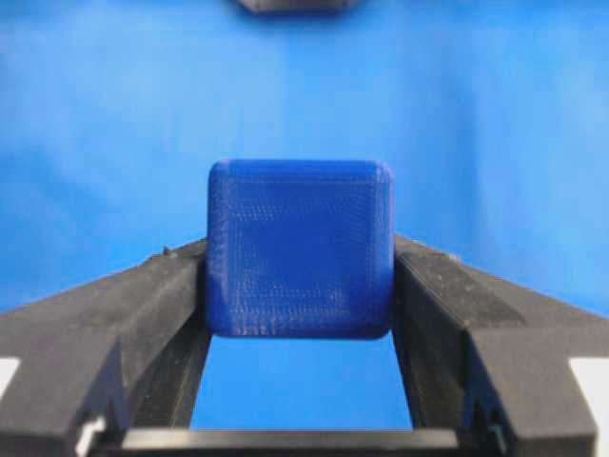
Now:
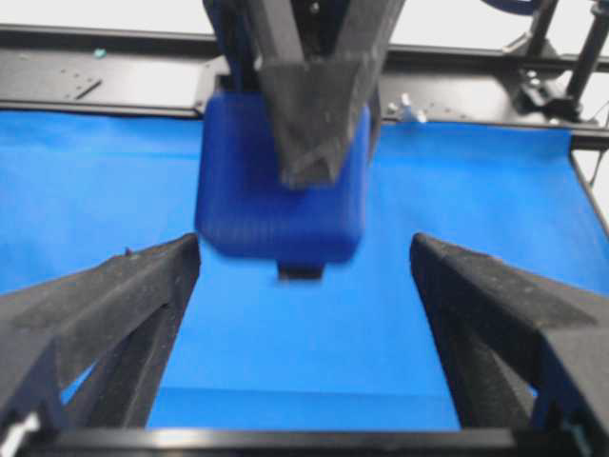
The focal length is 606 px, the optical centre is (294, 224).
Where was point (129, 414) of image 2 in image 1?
on the gripper
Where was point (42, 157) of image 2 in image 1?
[36, 48]
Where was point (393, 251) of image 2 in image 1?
[426, 135]
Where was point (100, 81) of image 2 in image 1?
out of view
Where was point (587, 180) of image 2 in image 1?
out of view
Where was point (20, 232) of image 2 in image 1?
[24, 138]
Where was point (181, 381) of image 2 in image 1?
hidden
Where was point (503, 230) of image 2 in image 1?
[550, 103]
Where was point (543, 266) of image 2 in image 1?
[593, 143]
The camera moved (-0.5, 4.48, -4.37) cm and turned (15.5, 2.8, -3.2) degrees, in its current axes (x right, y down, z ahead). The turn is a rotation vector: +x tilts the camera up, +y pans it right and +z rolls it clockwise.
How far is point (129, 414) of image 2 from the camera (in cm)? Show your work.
Match in image 1: it moves with the camera, so can't triangulate
Depth by eye ~ 12.5 cm
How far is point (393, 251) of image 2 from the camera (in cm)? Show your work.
Match in image 1: (426, 135)
Lens distortion: small
Corrected for the turn = (426, 135) rotated by (-15.5, -2.8, 3.2) degrees = (395, 307)
Shift in y = 307 - 251 = 56 px
Pixels from centre = 307 - 224 = 83 px
Depth = (focal length * move down - pixels from centre * move ahead) / shift = (606 * 4.48 - 83 * (-4.37)) / 56 = (2714.88 - (-362.71)) / 56 = 3077.59 / 56 = 55.0 cm
